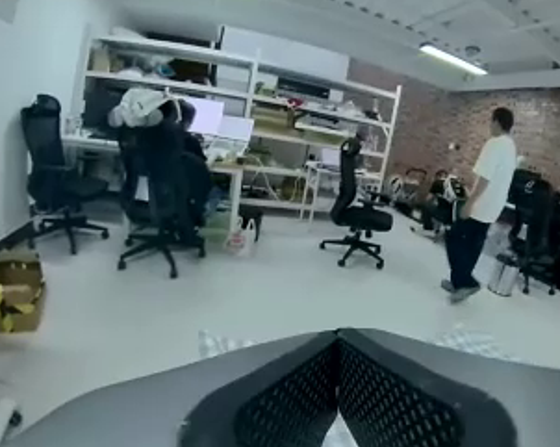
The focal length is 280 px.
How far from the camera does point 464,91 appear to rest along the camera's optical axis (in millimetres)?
3806

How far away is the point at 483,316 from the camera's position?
1791 mm

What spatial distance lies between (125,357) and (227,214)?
5.785ft

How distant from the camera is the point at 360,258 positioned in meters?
2.630

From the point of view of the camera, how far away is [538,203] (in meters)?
1.931

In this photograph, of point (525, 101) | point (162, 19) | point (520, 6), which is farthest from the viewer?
point (162, 19)

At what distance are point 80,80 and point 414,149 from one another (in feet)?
18.320

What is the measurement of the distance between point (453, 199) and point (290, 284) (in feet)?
7.481

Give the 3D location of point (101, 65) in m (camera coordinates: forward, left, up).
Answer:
(2.597, 2.042, 1.662)

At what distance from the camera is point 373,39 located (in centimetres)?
337.5

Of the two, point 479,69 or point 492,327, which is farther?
point 479,69

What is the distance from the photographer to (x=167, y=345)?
1.346 meters

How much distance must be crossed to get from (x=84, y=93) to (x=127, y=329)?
8.785 feet

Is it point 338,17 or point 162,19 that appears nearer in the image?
point 338,17

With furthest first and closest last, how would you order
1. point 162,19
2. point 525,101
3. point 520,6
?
point 162,19 > point 525,101 > point 520,6

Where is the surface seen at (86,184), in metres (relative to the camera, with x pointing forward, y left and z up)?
(2.002, 1.521, 0.265)

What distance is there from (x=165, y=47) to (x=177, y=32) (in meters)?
1.806

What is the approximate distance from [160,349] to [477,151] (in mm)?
4717

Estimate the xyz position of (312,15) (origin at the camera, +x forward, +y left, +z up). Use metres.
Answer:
(3.126, -0.364, 2.781)

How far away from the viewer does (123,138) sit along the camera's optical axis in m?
1.658

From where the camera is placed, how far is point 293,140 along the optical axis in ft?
10.315

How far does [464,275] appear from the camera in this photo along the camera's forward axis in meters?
1.893

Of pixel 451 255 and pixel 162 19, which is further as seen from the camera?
pixel 162 19
